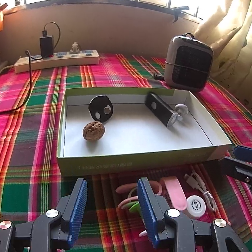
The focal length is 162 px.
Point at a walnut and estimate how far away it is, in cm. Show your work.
Pixel: (94, 131)
Opposite edges: (83, 136), (104, 126)
Apparent size = √((104 − 83)² + (136 − 126)²) = 23 px
True size ≈ 3.1 cm
Depth = focal length × true size / apparent size = 162 × 3.1 / 23 = 21.8 cm
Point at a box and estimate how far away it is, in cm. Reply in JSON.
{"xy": [138, 163], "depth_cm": 18.2}
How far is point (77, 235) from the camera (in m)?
0.078
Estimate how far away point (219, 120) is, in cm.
29.9
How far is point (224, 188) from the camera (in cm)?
18.4
